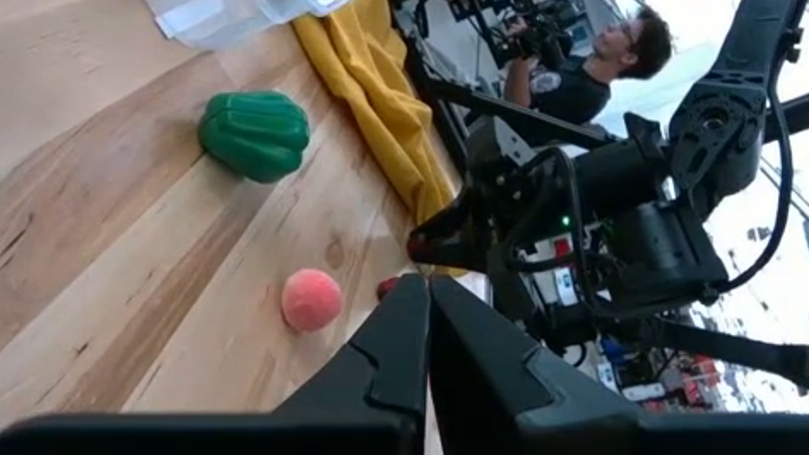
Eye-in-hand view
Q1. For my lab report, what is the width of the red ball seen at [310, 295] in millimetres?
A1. 32 millimeters

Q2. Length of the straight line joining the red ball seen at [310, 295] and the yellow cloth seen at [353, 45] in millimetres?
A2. 280 millimeters

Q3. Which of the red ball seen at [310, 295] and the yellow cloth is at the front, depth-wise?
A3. the red ball

